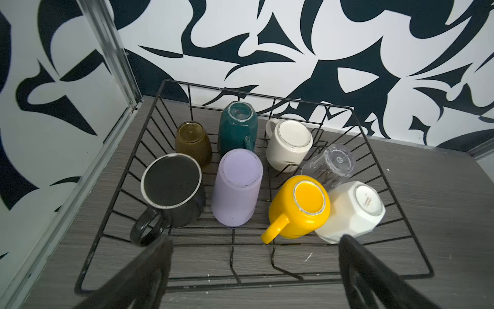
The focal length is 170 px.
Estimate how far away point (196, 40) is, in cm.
40.2
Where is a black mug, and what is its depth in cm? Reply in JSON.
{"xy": [172, 188], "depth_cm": 23.7}
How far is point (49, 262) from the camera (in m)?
0.258
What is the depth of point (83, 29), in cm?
34.5
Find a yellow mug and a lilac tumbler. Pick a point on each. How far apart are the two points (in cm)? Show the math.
Yellow mug: pixel (299, 207), depth ≈ 24.4 cm
Lilac tumbler: pixel (237, 183), depth ≈ 22.3 cm
Offset across the image ≈ 9.3 cm
Depth offset = 24.4 - 22.3 = 2.1 cm
Straight-line distance = sqrt(offset across the image^2 + depth offset^2) = sqrt(9.3^2 + 2.1^2) = 9.5 cm
